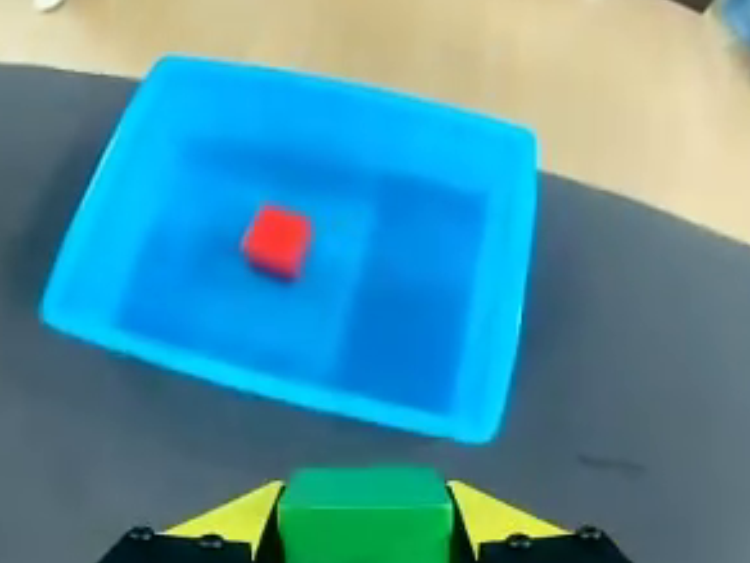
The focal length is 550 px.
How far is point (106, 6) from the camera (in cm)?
128.9
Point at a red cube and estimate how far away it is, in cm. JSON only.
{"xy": [278, 235], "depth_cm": 29.2}
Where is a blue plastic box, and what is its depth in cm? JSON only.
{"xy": [394, 332], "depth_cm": 31.2}
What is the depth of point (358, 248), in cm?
32.5
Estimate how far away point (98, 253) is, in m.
0.262
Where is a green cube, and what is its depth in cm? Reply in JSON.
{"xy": [366, 530], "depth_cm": 9.8}
